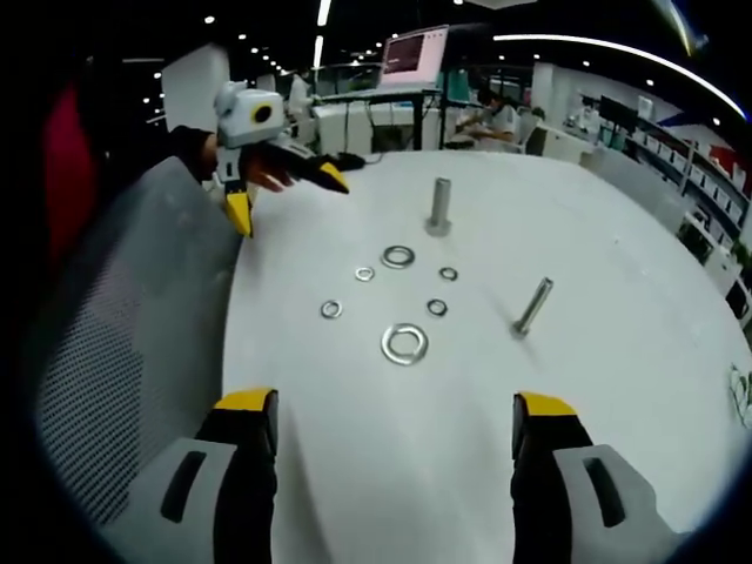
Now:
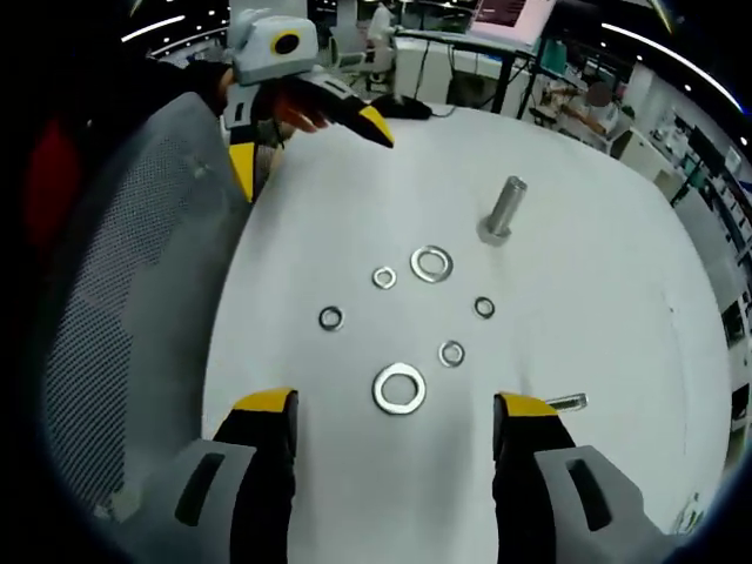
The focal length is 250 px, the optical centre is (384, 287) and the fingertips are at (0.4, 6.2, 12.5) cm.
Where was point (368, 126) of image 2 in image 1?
[328, 178]
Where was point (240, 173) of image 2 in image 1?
[239, 214]
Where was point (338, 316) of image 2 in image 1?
[336, 306]
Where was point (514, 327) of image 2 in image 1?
[478, 281]
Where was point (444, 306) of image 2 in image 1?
[416, 280]
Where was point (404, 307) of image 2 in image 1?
[386, 288]
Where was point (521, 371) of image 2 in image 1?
[502, 312]
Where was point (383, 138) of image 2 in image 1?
[341, 186]
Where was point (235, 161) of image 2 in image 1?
[234, 205]
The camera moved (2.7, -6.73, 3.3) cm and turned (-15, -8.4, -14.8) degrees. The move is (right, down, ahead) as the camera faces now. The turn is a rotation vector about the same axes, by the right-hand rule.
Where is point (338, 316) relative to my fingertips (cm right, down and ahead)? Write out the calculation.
Same point in image 1: (336, 306)
Lens distortion: small
With the camera's turn undone = (336, 306) rotated by (15, 8.4, 14.8) degrees = (378, 233)
Shift in y = 233 - 316 = -83 px
Pixels from centre = 233 - 287 = -54 px
Depth = (focal length × move down - pixels from centre × move ahead) / shift = (250 × (-6.73) - (-54) × 3.3) / (-83) = (-1682.5 - (-178.2)) / (-83) = -1504.3 / (-83) = 18.1 cm
Right of the camera = (x - centre x) × depth / focal length = (338 - 384) × 18.1 / 250 = -3.3 cm
Down from the camera = (y - centre y) × depth / focal length = (316 - 287) × 18.1 / 250 = 2.1 cm
Offset = (right, down, depth) - fingertips = (-3.3, 2.1, 18.1) - (0.4, 6.2, 12.5) = (-3.7, -4.1, 5.6) cm
Between the fingers? no
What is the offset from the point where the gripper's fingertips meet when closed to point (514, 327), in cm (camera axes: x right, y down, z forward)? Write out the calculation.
Same point in image 1: (478, 281)
Lens distortion: large, but it has little effect on this depth
With the camera's turn undone = (478, 281) rotated by (15, 8.4, 14.8) degrees = (533, 244)
Shift in y = 244 - 327 = -83 px
Pixels from centre = 244 - 287 = -43 px
Depth = (focal length × move down - pixels from centre × move ahead) / shift = (250 × (-6.73) - (-43) × 3.3) / (-83) = (-1682.5 - (-141.9)) / (-83) = -1540.6 / (-83) = 18.6 cm
Right of the camera ≈ 10.7 cm
Down from the camera ≈ 3.3 cm
Offset = (right, down, depth) - fingertips = (10.7, 3.3, 18.6) - (0.4, 6.2, 12.5) = (10.3, -2.9, 6.1) cm
Between the fingers? no
